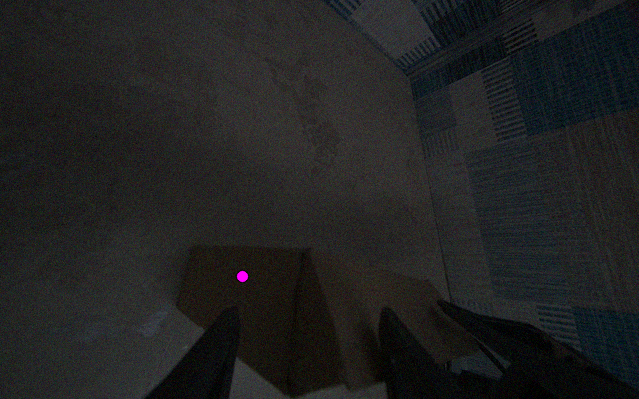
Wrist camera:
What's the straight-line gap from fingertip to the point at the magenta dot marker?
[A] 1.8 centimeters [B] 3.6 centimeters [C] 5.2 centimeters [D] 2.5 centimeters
C

